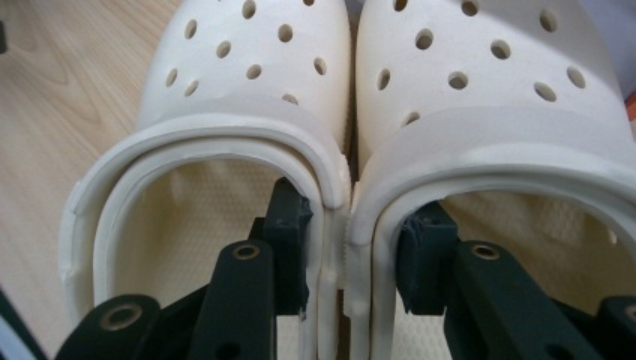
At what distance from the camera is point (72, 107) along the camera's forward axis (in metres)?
0.209

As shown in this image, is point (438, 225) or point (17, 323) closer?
point (438, 225)

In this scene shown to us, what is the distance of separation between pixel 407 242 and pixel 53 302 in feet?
0.672

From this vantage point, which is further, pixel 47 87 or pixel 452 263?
pixel 47 87

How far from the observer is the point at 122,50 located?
0.217 m

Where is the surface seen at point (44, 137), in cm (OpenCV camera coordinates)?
(-17.3, -2.7, 20.5)

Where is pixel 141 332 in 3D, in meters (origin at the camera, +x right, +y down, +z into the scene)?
(-0.028, 0.025, 0.052)

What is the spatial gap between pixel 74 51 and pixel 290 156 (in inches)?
8.97

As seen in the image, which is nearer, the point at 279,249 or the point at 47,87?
the point at 279,249

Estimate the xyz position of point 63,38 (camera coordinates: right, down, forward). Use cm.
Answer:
(-17.5, -9.7, 22.3)

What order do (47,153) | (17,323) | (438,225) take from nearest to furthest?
(438,225)
(17,323)
(47,153)

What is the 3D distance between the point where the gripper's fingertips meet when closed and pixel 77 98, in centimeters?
20.1

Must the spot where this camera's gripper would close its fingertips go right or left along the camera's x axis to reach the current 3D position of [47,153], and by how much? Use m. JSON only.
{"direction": "left", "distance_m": 0.178}

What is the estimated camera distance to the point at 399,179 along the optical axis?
72 mm

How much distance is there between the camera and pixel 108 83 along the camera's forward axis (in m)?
0.212

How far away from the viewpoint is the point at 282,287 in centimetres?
7.6

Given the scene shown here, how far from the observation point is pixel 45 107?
0.690 feet

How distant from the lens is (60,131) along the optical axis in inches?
8.09

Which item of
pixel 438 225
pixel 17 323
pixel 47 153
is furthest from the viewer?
pixel 47 153

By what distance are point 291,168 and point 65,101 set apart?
0.212m

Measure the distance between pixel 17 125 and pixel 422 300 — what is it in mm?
263

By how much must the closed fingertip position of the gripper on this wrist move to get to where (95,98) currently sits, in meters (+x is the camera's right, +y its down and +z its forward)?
(-0.153, -0.059, 0.097)

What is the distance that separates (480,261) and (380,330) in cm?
3.6

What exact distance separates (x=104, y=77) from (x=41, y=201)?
3.42 inches

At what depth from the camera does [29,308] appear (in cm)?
18.0

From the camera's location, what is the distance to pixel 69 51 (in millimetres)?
220

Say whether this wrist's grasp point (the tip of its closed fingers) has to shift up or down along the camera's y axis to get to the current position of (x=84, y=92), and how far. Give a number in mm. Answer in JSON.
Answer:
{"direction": "up", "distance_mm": 64}
